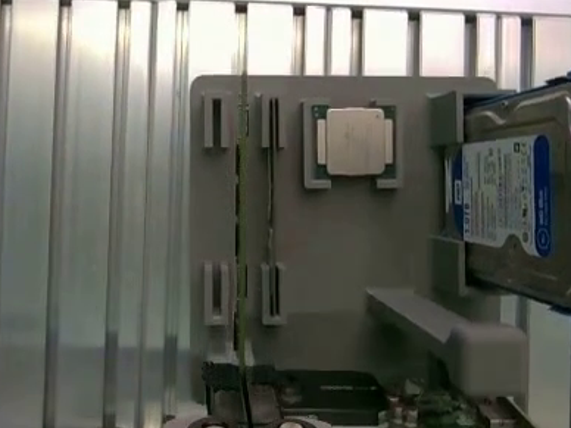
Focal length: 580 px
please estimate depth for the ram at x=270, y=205 The ram at x=270, y=205 sits about 0.381 m away.
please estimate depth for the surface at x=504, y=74 The surface at x=504, y=74 sits about 0.415 m away.
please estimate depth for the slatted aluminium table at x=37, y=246 The slatted aluminium table at x=37, y=246 sits about 0.370 m away.
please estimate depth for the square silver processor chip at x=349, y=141 The square silver processor chip at x=349, y=141 sits about 0.378 m away.
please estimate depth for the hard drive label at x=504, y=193 The hard drive label at x=504, y=193 sits about 0.326 m away.
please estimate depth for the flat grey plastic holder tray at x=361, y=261 The flat grey plastic holder tray at x=361, y=261 sits about 0.397 m away.
